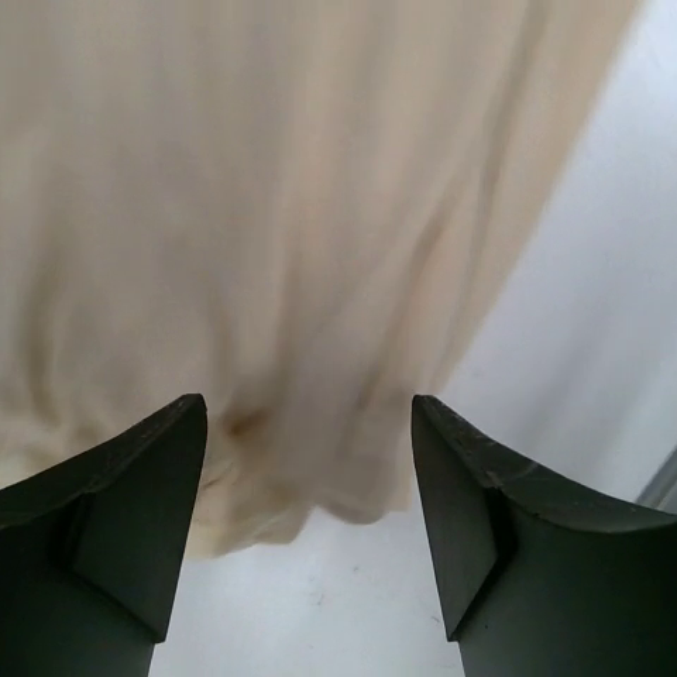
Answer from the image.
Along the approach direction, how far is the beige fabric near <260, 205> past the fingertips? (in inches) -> 2in
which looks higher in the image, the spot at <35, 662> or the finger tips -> the finger tips
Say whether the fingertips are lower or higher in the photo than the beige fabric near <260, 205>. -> lower
